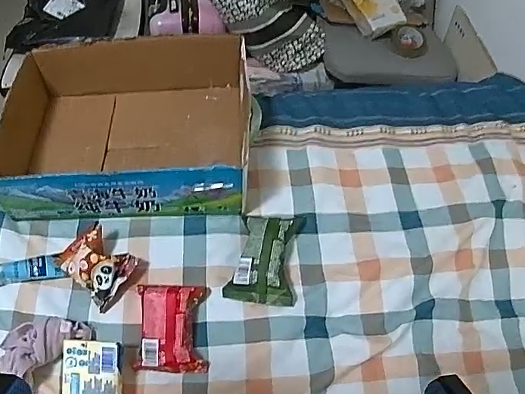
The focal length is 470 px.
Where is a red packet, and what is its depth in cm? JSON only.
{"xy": [169, 327], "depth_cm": 56.2}
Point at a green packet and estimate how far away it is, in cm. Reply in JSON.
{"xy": [265, 260], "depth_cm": 59.5}
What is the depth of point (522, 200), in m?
0.65
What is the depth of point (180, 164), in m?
0.71
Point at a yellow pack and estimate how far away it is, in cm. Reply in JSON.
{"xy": [91, 383], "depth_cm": 51.3}
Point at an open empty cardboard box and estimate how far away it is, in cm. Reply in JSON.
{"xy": [124, 124], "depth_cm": 74.4}
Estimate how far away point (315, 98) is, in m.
0.77
